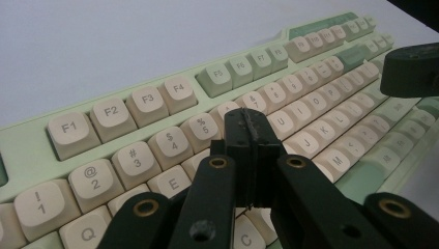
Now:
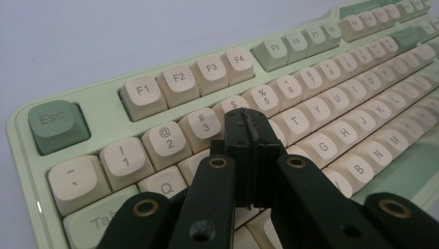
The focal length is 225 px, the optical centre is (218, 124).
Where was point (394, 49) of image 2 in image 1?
[340, 68]
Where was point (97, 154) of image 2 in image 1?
[12, 201]
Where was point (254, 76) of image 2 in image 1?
[197, 103]
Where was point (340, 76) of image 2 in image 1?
[285, 98]
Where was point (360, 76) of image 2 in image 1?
[306, 97]
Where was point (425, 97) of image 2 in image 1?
[369, 114]
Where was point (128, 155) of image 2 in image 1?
[45, 201]
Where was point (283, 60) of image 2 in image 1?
[227, 85]
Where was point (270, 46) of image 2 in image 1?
[213, 72]
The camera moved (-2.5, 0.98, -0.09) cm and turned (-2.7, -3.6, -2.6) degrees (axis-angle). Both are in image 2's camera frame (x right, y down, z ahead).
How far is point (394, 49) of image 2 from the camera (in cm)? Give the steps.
Match in image 1: (340, 68)
Lens distortion: small
Corrected for the turn = (340, 68) rotated by (2.7, 3.6, 2.6) degrees = (364, 60)
Disparity in x = 364 − 394 = -30 px
Pixels from centre = 364 − 218 = 146 px
Depth = (focal length × move right − pixels from centre × move ahead) / disparity = (225 × (-2.5) − 146 × (-0.09)) / (-30) = (-562.5 − (-13.14)) / (-30) = -549.36 / (-30) = 18.3 cm
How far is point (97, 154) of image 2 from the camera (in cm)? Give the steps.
Match in image 1: (12, 201)
Lens distortion: small
Corrected for the turn = (12, 201) rotated by (2.7, 3.6, 2.6) degrees = (36, 177)
Disparity in x = 36 − 97 = -61 px
Pixels from centre = 36 − 218 = -182 px
Depth = (focal length × move right − pixels from centre × move ahead) / disparity = (225 × (-2.5) − (-182) × (-0.09)) / (-61) = (-562.5 − 16.38) / (-61) = -578.88 / (-61) = 9.5 cm
